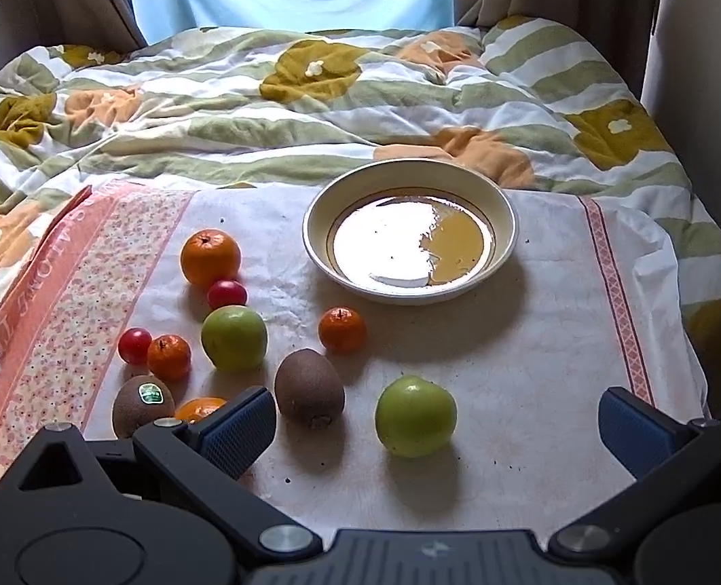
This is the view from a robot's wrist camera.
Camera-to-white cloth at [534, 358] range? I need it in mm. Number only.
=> 379
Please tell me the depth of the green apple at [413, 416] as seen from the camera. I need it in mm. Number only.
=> 309
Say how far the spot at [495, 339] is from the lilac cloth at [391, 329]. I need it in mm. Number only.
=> not in frame
